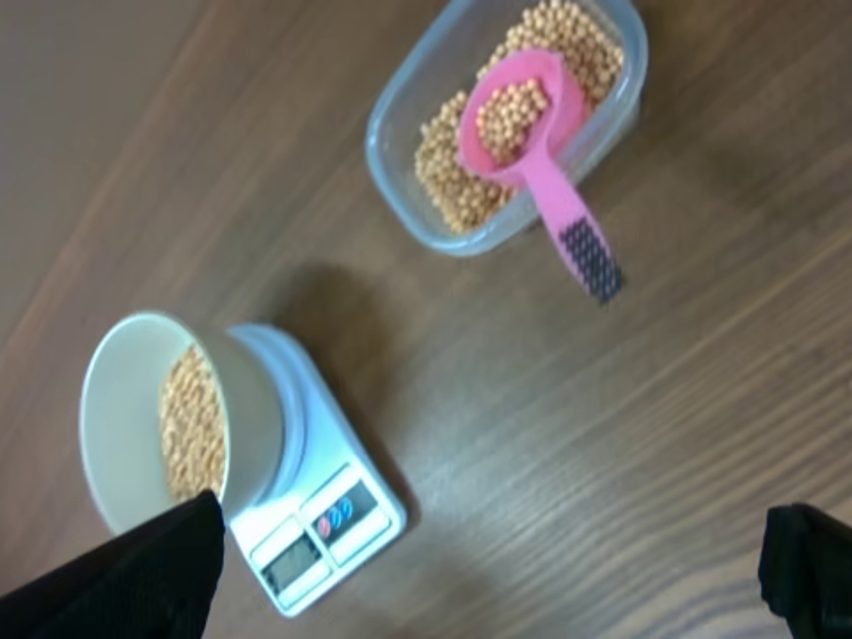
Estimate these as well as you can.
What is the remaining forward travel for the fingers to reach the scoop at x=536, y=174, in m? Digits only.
0.215
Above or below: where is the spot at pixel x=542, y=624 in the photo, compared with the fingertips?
below
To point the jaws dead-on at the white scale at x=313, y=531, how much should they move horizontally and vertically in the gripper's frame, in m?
left 0.144; down 0.255
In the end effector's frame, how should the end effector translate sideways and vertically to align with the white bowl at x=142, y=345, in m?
left 0.269; down 0.123
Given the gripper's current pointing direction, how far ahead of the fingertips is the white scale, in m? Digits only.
0.254
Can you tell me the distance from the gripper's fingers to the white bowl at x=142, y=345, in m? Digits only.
0.425
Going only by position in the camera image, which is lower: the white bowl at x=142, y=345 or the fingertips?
the fingertips
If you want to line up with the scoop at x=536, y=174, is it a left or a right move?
right
